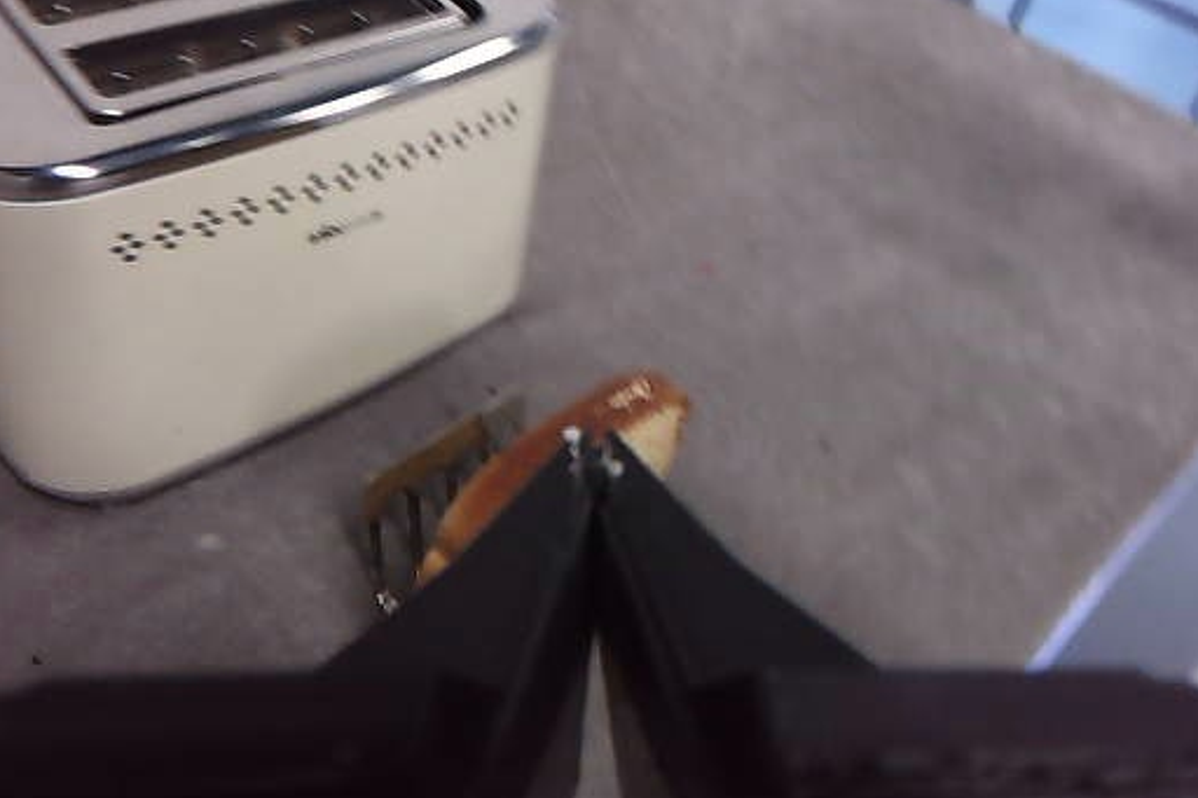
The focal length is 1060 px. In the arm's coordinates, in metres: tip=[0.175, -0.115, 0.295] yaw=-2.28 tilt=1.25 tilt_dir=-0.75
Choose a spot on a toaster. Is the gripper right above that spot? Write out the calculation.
Toaster: at (214, 164)
Spot straight below the gripper: below the picture
Offset right in the picture ≈ -0.114 m
Offset up in the picture ≈ 0.214 m
Picture right, in the arm's axes = (cos(yaw), sin(yaw)) = (cos(-2.28), sin(-2.28)) = (-0.651, -0.759)
Picture up, in the arm's axes = (-sin(yaw), cos(yaw)) = (0.759, -0.651)
Move = offset right · picture right + offset up · picture up = -0.114 · (-0.651, -0.759) + 0.214 · (0.759, -0.651) = (0.237, -0.053) m
Target = tip + move = (0.175, -0.115) + (0.237, -0.053) = (0.412, -0.168) m
Length of the move = √(0.237² + (-0.053)²) = 0.243 m
Lined up (within 0.02 m)? 0.243 ≥ 0.02, so no
